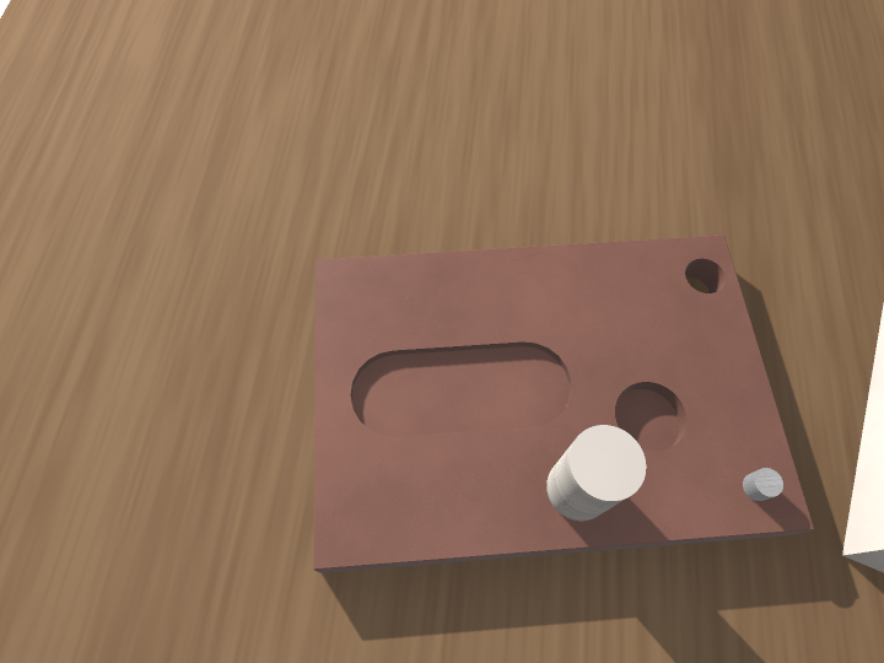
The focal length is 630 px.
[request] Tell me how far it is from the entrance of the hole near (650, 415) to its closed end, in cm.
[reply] 1.0
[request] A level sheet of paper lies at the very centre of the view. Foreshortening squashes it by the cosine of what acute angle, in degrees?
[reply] 24
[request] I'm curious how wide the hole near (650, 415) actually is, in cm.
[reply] 3.3
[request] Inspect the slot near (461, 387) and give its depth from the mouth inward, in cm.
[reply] 0.5
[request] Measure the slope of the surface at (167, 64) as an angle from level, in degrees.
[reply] 0
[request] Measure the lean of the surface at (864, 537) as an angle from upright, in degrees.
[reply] 0
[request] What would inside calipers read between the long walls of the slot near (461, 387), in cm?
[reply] 4.2
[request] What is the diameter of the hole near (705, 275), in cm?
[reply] 2.0
